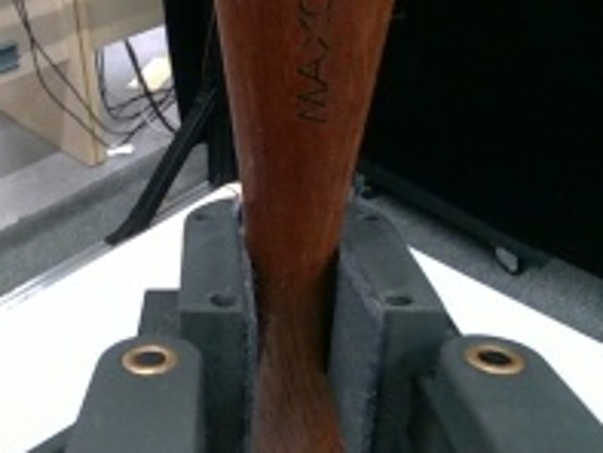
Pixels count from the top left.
### the depth at the spot at 81,295?
59.0 cm

### How far is the wooden spoon @ 307,50 from where the picture was taken?
7.2 cm

### I'd like the distance from the camera to the spot at 374,396.
8.2 cm

### Please tell me the depth of the spot at 482,408 as seen from the camera.
6.6 cm

### Camera-to-spot at 295,133 range?
7.9 cm

### Say the depth of the spot at 341,206.
8.9 cm

### How far does the camera sit from the spot at 356,273?
8.7 cm

### What's the camera's distance to the spot at 182,396?
6.5 cm

